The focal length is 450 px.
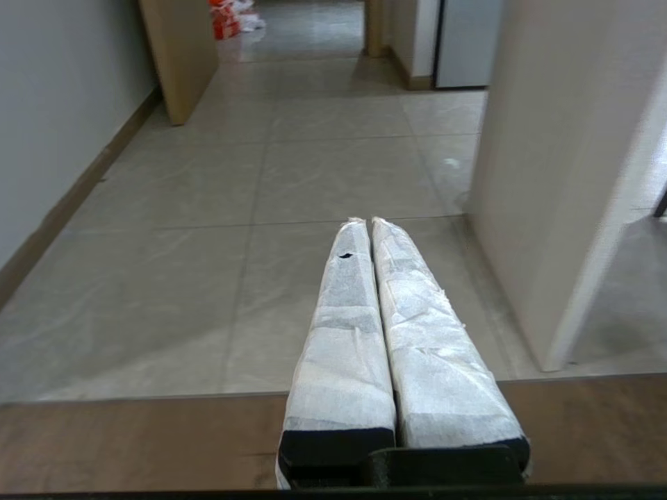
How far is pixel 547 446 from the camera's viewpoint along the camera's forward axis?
821 mm

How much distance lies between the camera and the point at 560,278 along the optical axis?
86.0 centimetres

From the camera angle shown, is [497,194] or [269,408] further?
[497,194]

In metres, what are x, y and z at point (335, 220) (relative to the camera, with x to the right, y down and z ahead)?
(0.006, -0.090, 1.417)

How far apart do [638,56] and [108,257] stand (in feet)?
4.23

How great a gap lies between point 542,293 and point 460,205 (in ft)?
1.91

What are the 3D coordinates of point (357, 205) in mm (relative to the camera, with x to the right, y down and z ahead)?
(77, -145, 1492)

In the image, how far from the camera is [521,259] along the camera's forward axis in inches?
40.43

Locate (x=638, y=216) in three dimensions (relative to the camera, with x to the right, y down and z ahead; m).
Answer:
(0.939, -0.103, 1.394)

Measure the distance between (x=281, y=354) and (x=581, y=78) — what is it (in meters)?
0.78

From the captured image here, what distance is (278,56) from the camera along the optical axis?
2.97 metres

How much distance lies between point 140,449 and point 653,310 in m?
1.18

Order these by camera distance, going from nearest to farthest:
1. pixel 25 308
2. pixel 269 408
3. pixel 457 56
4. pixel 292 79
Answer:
1. pixel 269 408
2. pixel 25 308
3. pixel 457 56
4. pixel 292 79

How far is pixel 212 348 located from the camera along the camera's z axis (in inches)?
39.83

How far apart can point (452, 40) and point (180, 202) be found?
1534 mm

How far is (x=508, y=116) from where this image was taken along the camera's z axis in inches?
41.96

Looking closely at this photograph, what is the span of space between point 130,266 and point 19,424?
1.601 ft

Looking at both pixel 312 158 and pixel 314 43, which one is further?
pixel 314 43

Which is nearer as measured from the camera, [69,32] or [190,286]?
[190,286]

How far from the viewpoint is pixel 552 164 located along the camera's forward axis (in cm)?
87.2

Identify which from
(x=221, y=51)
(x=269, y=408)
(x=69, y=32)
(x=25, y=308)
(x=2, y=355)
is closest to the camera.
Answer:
(x=269, y=408)

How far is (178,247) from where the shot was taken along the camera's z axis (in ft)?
4.33

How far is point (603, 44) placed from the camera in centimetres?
69.7
